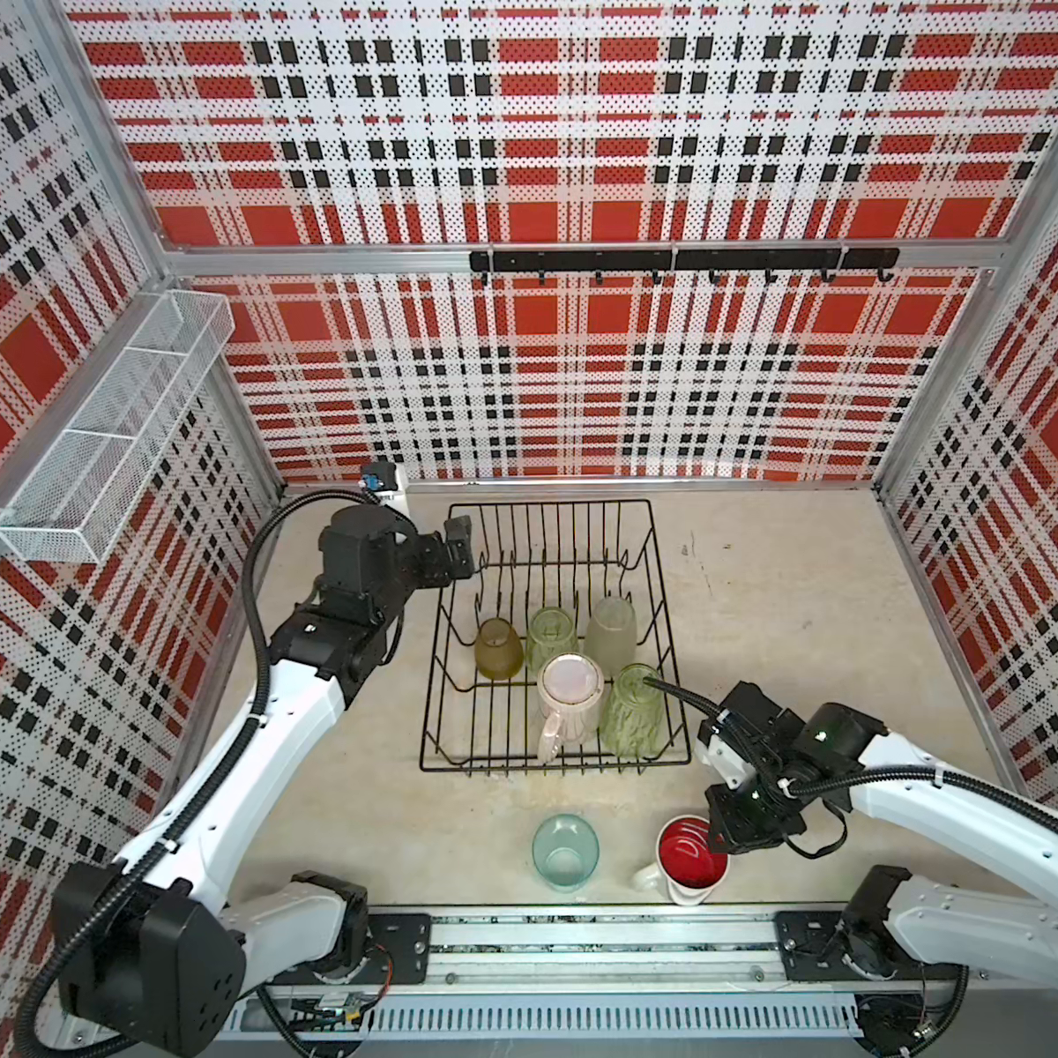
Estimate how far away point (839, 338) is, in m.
1.05
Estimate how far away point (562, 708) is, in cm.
82.0
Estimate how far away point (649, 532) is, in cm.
102.3
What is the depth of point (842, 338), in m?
1.04
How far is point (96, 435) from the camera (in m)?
0.74
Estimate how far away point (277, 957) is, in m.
0.54
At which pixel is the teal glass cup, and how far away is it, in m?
(565, 848), 0.816 m
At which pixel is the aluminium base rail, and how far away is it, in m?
(629, 982), 0.736 m
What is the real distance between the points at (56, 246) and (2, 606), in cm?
41.4
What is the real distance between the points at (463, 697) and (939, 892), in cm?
61.7
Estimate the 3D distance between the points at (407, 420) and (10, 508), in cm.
64.5
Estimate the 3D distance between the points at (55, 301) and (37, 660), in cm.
40.7
